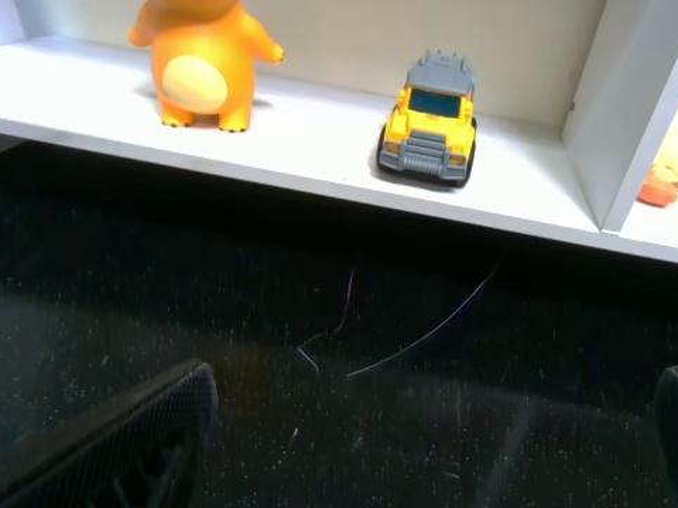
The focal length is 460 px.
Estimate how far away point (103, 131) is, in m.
0.307
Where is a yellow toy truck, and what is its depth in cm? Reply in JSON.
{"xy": [427, 138], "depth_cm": 28.3}
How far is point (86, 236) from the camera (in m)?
0.358
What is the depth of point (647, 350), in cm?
34.8
